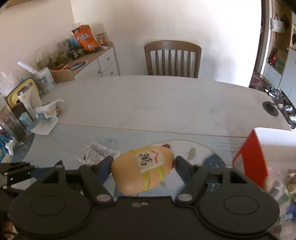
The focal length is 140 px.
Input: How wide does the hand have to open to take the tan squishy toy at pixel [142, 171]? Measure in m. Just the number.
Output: 0.039
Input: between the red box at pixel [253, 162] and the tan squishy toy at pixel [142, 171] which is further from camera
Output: red box
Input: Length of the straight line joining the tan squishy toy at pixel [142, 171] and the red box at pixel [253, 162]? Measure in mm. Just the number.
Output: 198
